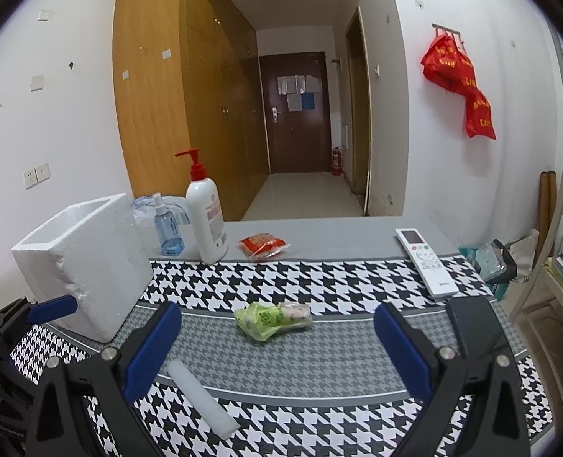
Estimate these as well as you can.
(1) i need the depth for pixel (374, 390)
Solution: Roughly 17.8cm from the viewpoint.
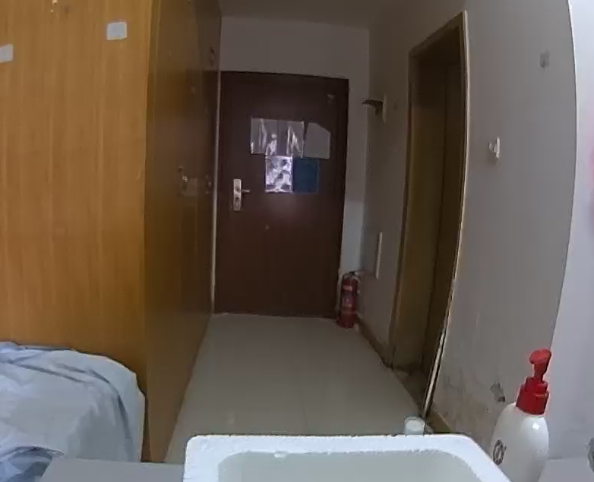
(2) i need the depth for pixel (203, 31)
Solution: Roughly 252.0cm from the viewpoint.
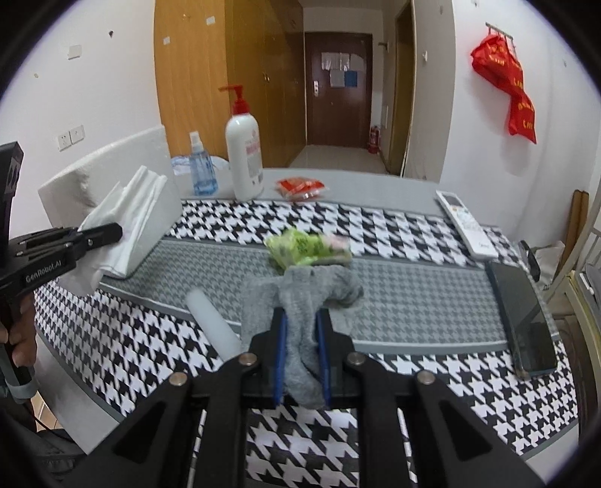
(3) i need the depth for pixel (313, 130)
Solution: Roughly 338.9cm from the viewpoint.
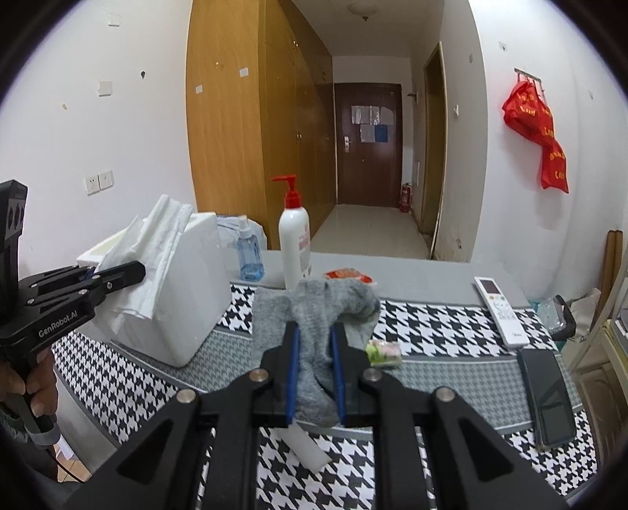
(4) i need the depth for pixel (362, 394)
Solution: Roughly 7.0cm from the viewpoint.
